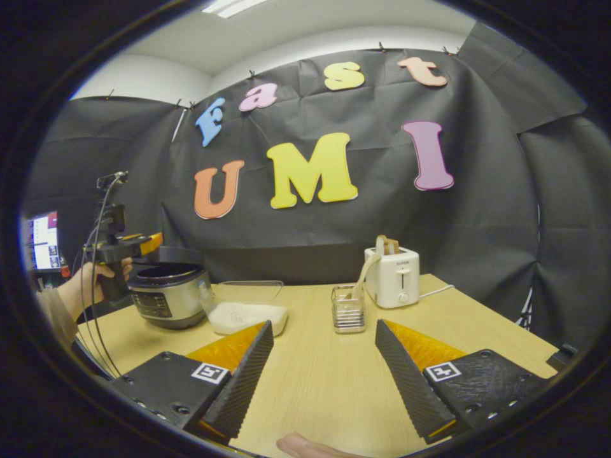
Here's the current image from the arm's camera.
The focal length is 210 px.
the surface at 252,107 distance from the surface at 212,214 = 66.8 cm.
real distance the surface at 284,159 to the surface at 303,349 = 75.2 cm.
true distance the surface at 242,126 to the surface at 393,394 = 122.8 cm.
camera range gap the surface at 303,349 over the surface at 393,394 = 16.6 cm.
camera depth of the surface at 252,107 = 91.7 cm.
